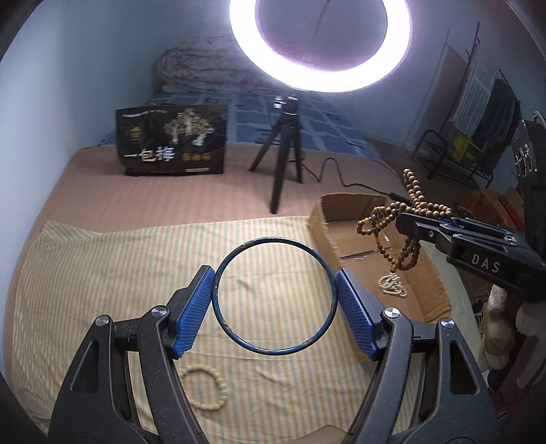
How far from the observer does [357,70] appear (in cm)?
23.3

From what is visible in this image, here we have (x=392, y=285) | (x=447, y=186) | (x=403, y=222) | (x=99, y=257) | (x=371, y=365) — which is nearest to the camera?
(x=403, y=222)

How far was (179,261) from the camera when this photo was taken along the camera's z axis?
0.900 feet

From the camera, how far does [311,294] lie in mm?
277

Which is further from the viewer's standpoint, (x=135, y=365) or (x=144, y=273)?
(x=144, y=273)

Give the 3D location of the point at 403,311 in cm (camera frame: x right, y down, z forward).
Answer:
(20.8, 15.4, 26.5)

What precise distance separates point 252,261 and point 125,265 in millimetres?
193

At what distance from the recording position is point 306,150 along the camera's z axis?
0.56m

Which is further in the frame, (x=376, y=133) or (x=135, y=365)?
(x=376, y=133)

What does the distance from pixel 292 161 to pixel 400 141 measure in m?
1.90

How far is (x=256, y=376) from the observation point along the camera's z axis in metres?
0.19

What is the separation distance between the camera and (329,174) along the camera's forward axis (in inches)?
19.94

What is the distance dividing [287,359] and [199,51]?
1.13 meters

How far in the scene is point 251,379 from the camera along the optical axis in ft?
0.61

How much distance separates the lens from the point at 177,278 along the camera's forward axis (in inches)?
10.08

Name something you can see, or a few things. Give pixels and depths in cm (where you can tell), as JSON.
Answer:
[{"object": "cardboard box", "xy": [433, 290], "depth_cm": 25.7}, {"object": "blue bangle", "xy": [275, 296]}]

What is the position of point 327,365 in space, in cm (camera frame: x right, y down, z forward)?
(6.7, 18.7, 20.8)

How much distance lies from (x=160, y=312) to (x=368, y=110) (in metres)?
1.97
